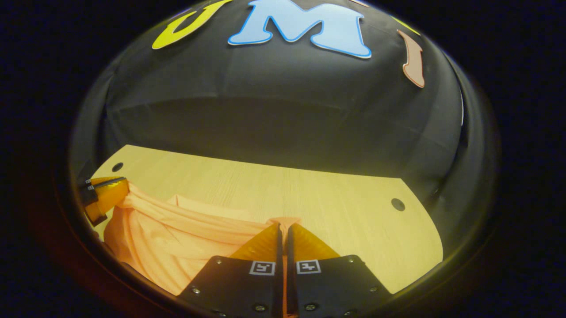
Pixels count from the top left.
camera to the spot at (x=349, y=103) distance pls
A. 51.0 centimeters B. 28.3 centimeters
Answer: B
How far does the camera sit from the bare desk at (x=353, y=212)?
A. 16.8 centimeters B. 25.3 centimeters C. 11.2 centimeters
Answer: B
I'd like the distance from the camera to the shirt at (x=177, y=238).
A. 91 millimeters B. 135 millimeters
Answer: B
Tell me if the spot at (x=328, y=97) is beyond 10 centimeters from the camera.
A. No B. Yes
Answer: B
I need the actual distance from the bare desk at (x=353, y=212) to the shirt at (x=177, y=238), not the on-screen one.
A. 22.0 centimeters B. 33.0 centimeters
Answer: B
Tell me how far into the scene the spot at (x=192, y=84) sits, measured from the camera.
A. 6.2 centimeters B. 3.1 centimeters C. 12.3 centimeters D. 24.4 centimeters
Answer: D
